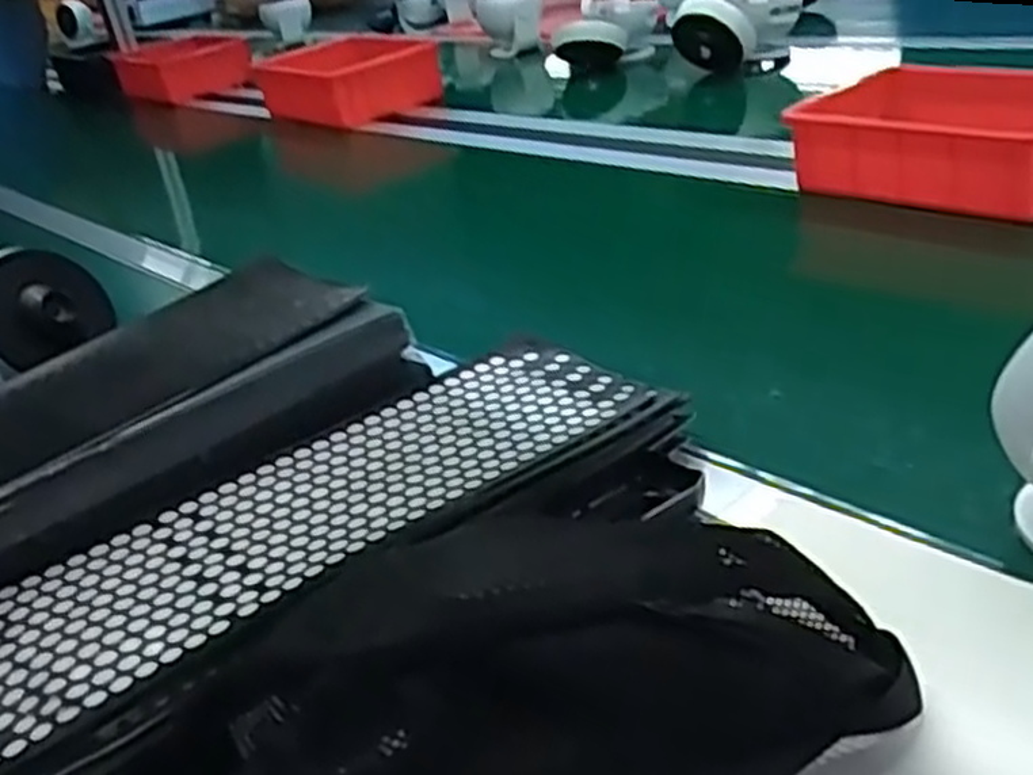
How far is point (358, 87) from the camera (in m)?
1.504
